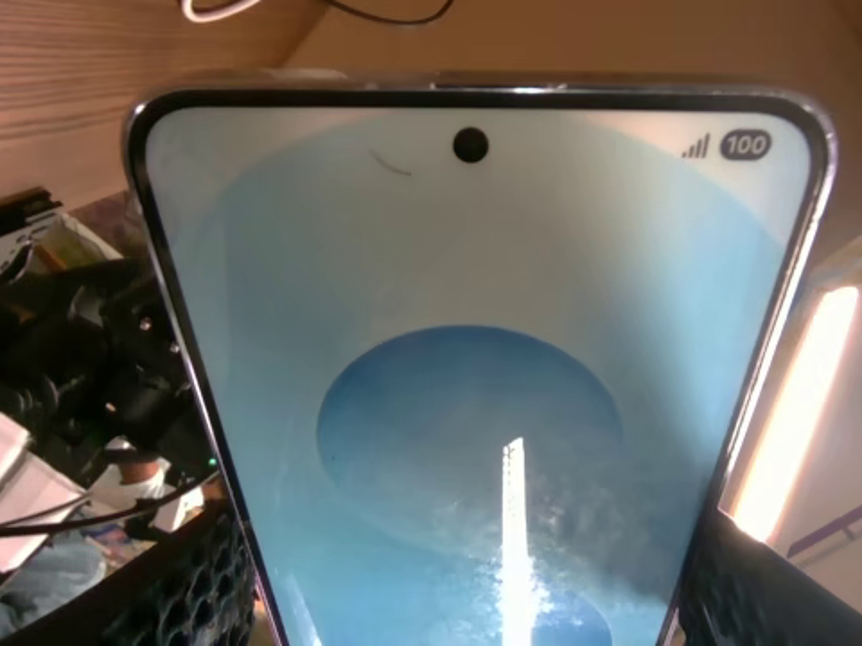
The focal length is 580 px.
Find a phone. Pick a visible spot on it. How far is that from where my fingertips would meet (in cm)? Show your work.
Where the fingertips would meet: pixel (464, 531), depth ≈ 9.5 cm
Phone: pixel (478, 266), depth ≈ 6.6 cm
Forward = object depth - fingertip depth = 6.6 - 9.5 = -2.9 cm
Right of the fingertips ≈ 0.2 cm
Down from the fingertips ≈ -4.0 cm
Distance = sqrt(forward^2 + right^2 + down^2) = sqrt((-2.9)^2 + 0.2^2 + (-4.0)^2) = 4.9 cm
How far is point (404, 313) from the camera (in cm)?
6.9
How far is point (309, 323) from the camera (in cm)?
7.0
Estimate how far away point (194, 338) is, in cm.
7.2
